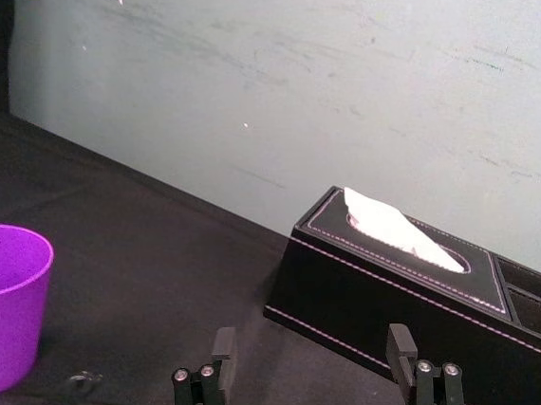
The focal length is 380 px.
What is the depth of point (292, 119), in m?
0.677
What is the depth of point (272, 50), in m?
0.650
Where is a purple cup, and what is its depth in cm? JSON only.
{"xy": [9, 303], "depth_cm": 18.1}
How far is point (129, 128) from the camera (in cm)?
80.8
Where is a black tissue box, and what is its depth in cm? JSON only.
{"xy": [408, 289], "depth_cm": 27.6}
